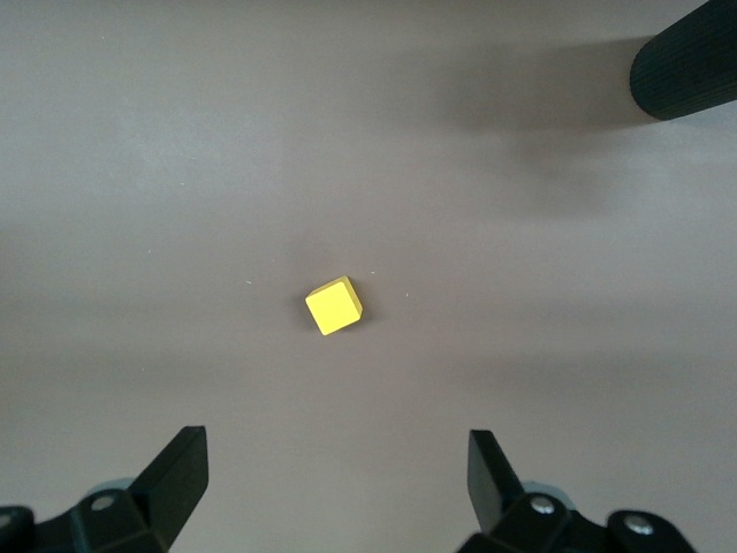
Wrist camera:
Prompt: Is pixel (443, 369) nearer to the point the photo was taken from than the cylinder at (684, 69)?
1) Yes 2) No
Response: 2

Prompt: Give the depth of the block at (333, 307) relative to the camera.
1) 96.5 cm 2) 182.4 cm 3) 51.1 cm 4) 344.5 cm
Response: 3

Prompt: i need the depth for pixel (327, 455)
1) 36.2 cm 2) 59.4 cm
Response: 2

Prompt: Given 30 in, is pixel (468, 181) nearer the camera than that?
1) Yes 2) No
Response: 1

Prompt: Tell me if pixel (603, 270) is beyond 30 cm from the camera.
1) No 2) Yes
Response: 2

